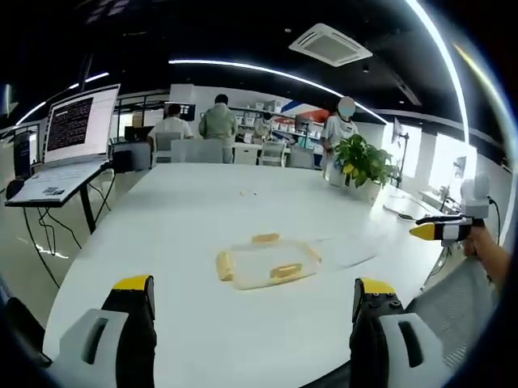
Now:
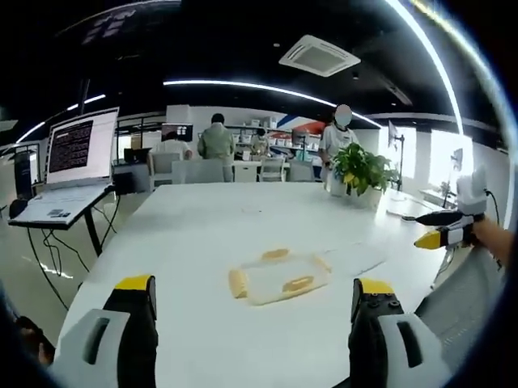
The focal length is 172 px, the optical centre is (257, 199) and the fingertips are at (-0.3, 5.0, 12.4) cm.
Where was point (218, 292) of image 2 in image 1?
[204, 274]
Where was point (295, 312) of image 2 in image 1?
[282, 300]
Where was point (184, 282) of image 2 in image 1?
[173, 262]
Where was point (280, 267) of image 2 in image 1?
[269, 252]
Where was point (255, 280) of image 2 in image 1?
[243, 264]
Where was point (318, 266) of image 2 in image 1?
[308, 254]
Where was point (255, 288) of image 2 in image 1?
[242, 272]
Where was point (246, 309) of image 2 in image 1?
[232, 294]
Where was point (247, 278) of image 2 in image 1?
[234, 262]
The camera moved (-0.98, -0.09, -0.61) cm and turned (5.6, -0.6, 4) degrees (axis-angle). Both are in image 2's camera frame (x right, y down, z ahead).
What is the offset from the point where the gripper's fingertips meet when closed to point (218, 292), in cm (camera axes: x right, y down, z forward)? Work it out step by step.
Match in image 1: (204, 274)
Lens distortion: too large to triangulate
Depth ~ 25.7 cm
Right of the camera ~ -6.7 cm
Down from the camera ~ 15.8 cm
From the fingertips = (right, down, depth) - fingertips = (-6.7, 15.8, 25.7) - (-0.3, 5.0, 12.4) = (-6.4, 10.8, 13.3) cm
Between the fingers? no
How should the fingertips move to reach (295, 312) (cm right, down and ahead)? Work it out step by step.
Match in image 1: (282, 300)
Lens distortion: too large to triangulate
Depth ~ 21.9 cm
Right of the camera ~ 5.8 cm
Down from the camera ~ 17.5 cm
From the fingertips = (right, down, depth) - fingertips = (5.8, 17.5, 21.9) - (-0.3, 5.0, 12.4) = (6.1, 12.5, 9.5) cm
Between the fingers? no
